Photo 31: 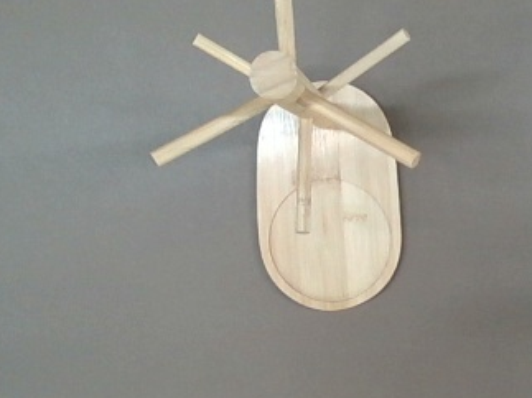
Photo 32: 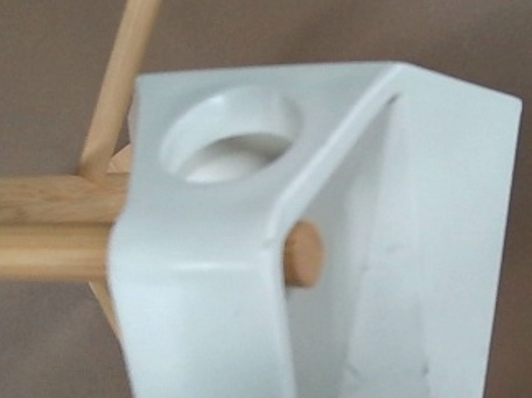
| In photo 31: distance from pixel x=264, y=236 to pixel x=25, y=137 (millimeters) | 255 |
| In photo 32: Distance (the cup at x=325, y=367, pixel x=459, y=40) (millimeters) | 293 |
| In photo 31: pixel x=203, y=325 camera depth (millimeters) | 651 |
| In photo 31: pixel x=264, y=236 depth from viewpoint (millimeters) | 621 |
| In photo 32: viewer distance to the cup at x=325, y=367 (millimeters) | 113 |
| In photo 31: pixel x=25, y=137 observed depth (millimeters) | 669 |
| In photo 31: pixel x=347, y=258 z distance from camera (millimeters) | 608 |
